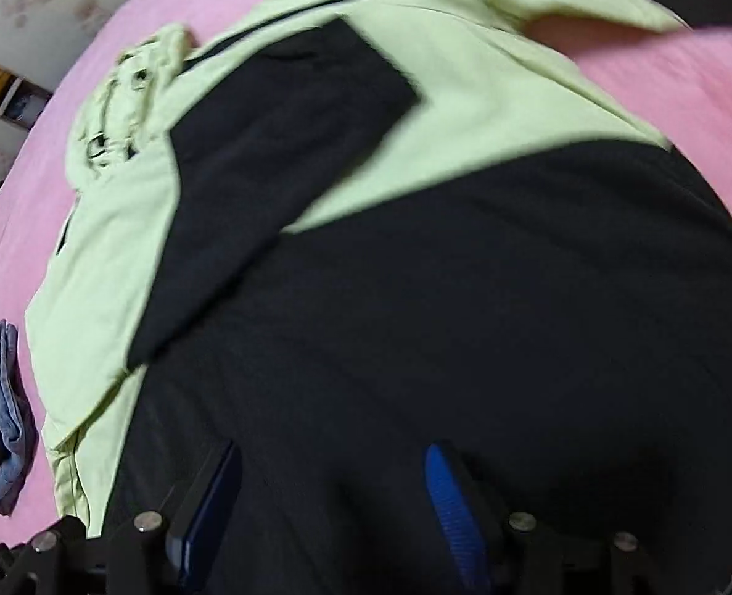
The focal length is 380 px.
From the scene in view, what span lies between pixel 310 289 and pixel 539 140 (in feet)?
0.452

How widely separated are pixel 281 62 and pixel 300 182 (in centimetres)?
12.3

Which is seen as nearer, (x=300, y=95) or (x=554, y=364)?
(x=554, y=364)

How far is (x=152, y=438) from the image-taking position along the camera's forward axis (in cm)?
21.3

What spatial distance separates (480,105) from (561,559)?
0.196 meters

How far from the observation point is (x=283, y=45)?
0.248m

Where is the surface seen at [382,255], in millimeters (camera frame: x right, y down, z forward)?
(8, -20, 179)

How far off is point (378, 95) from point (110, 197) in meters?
0.275

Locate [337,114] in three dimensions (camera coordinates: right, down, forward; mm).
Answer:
(-15, -113, 214)

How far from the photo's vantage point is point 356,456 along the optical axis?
0.519ft

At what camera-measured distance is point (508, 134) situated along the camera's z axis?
0.166 meters

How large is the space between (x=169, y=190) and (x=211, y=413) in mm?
188

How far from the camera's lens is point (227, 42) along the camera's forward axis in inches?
11.51

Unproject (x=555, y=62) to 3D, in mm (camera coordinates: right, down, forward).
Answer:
(110, -138, 166)

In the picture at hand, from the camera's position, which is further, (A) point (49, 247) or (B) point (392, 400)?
(A) point (49, 247)

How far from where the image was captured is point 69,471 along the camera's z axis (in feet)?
0.818

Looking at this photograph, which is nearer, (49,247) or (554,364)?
(554,364)

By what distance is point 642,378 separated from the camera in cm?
12.1

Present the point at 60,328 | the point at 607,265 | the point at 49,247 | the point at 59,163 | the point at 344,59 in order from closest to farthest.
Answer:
1. the point at 607,265
2. the point at 344,59
3. the point at 60,328
4. the point at 49,247
5. the point at 59,163

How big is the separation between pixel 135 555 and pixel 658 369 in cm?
18.2

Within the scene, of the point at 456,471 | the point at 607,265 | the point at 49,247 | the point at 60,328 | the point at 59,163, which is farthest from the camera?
the point at 59,163

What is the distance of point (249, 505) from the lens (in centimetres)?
17.2

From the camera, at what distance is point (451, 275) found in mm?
163
